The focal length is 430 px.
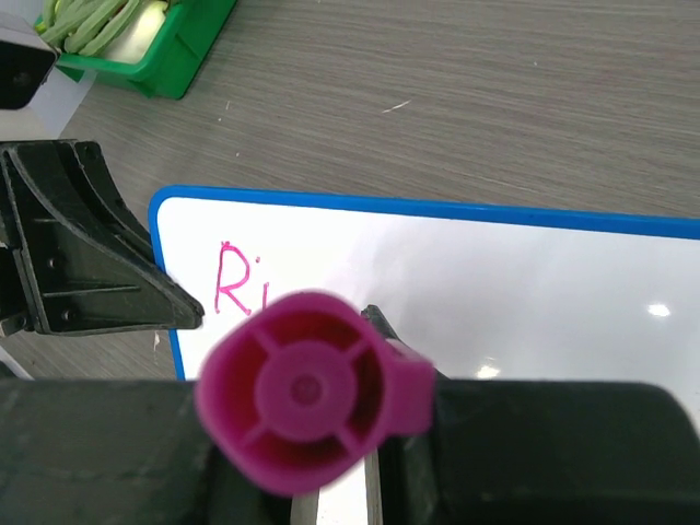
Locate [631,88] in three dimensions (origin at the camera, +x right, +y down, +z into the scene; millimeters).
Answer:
(197, -122, 297)

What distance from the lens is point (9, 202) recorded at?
0.203m

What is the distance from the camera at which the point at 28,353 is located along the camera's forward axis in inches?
16.96

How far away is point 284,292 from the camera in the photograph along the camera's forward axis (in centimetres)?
20.6

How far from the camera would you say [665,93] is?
28.8 cm

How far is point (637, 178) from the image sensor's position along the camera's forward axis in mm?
278

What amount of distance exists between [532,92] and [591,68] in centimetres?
4.3

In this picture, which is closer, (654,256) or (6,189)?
(654,256)

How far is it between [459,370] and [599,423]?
0.148 metres

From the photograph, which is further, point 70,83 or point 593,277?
point 70,83

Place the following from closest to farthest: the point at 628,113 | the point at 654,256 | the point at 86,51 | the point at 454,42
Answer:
1. the point at 654,256
2. the point at 628,113
3. the point at 454,42
4. the point at 86,51

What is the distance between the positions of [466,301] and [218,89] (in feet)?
1.309

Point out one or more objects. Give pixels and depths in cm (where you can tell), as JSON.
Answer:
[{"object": "pink marker", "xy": [301, 388]}, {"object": "board", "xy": [514, 263], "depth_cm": 15.1}]

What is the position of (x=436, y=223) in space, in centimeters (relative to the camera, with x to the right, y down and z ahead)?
(3.2, -1.4, 16.1)

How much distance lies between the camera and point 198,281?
0.223 meters

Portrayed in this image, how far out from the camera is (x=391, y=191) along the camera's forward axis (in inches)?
13.40

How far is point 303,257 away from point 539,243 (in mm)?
99

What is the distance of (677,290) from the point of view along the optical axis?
0.438 ft
